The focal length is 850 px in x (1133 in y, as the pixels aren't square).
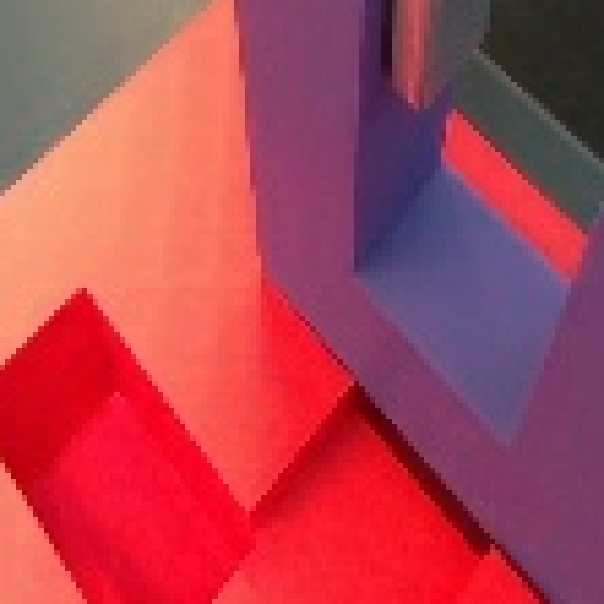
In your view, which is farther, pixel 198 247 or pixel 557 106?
pixel 557 106

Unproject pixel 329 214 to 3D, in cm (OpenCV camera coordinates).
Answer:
(0.6, -1.4, 17.6)

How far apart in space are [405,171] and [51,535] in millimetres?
127

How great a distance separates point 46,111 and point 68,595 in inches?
6.19

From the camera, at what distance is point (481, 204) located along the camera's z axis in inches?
7.60

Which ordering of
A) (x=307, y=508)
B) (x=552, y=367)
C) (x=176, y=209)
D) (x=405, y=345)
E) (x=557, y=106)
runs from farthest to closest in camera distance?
(x=557, y=106), (x=176, y=209), (x=307, y=508), (x=405, y=345), (x=552, y=367)

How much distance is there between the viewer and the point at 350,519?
0.201 m

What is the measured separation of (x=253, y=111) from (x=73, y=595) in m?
0.086

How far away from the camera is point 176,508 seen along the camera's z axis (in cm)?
24.1

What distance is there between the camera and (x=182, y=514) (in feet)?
0.787

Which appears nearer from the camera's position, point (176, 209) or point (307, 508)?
point (307, 508)

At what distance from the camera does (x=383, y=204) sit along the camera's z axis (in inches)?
7.08

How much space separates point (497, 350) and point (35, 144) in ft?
0.614

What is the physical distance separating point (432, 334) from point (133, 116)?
0.335 ft

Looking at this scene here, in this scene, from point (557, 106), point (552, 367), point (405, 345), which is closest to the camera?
point (552, 367)

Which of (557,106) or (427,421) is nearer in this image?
(427,421)

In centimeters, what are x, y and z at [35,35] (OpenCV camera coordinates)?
(-10.2, -7.6, 31.7)

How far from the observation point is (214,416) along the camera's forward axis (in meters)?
0.202

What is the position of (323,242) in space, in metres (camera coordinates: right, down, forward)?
(0.005, -0.010, 0.184)

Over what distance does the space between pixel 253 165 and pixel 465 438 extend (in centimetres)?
6.3

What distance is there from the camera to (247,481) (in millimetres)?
196

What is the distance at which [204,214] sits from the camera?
22.2 cm

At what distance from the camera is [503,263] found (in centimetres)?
18.7
